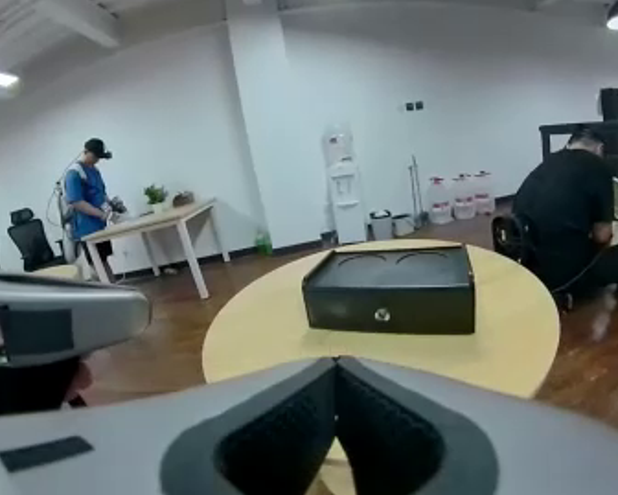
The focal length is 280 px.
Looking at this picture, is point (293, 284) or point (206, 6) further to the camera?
point (206, 6)

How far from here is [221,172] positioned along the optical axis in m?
2.886

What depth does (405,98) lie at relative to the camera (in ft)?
8.770

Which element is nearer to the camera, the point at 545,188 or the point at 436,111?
the point at 545,188

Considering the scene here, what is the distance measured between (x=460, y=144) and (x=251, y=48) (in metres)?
2.534

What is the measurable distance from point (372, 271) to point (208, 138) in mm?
2894

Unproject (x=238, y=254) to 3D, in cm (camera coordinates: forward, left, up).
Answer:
(317.8, 81.8, -8.9)

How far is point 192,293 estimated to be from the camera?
246.7 centimetres

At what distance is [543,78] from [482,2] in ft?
4.138

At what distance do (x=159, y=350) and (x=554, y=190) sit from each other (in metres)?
2.357

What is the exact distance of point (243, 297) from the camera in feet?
1.918

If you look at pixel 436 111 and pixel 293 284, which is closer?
pixel 293 284

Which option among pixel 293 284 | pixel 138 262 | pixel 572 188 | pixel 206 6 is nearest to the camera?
pixel 293 284

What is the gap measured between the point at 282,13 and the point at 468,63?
2198 mm

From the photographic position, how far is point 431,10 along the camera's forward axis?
232.5cm

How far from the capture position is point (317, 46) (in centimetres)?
249.0

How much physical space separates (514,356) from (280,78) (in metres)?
2.868

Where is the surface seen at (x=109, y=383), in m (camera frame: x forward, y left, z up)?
(1.404, 1.186, -0.819)

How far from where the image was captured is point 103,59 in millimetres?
2381

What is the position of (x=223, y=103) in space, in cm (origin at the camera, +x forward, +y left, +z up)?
(265.9, 92.8, 149.7)

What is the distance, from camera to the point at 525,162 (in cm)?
282.5

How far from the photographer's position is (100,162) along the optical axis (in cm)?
275.9

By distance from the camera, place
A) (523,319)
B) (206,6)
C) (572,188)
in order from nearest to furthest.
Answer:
(523,319), (572,188), (206,6)
